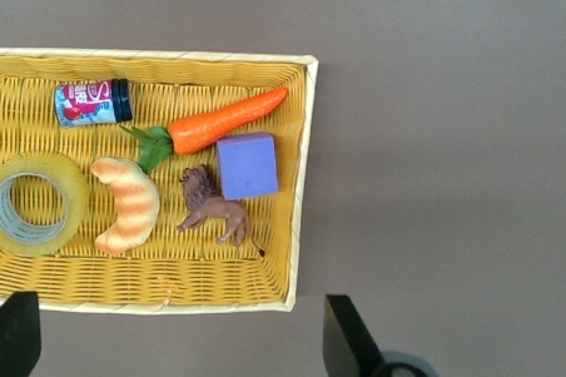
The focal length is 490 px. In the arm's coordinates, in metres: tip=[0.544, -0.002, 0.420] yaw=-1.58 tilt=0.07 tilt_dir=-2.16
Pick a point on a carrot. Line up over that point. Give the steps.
Carrot: pixel (216, 122)
Where the gripper would land: (186, 132)
Gap right in the image ≈ 0.032 m
Gap up in the image ≈ 0.011 m
Image right, in the arm's axes = (cos(yaw), sin(yaw)) = (cos(-1.58), sin(-1.58)) = (-0.009, -1.000)
Image up, in the arm's axes = (-sin(yaw), cos(yaw)) = (1.000, -0.009)
Move = gap right * image right + gap up * image up = 0.032 * (-0.009, -1.000) + 0.011 * (1.000, -0.009) = (0.011, -0.032) m
Goal = tip + move = (0.544, -0.002) + (0.011, -0.032) = (0.555, -0.034) m
Length of the move = sqrt(0.011^2 + (-0.032)^2) = 0.034 m
Lined up before moving (within 0.02 m)? 0.034 >= 0.02, so no
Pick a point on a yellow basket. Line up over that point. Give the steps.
Yellow basket: pixel (128, 59)
Where the gripper would land: (186, 132)
Gap right in the image ≈ -0.055 m
Gap up in the image ≈ 0.080 m
Image right, in the arm's axes = (cos(yaw), sin(yaw)) = (cos(-1.58), sin(-1.58)) = (-0.009, -1.000)
Image up, in the arm's axes = (-sin(yaw), cos(yaw)) = (1.000, -0.009)
Move = gap right * image right + gap up * image up = -0.055 * (-0.009, -1.000) + 0.080 * (1.000, -0.009) = (0.080, 0.054) m
Goal = tip + move = (0.544, -0.002) + (0.080, 0.054) = (0.624, 0.052) m
Length of the move = sqrt(0.080^2 + 0.054^2) = 0.097 m
Lined up before moving (within 0.02 m)? 0.097 >= 0.02, so no
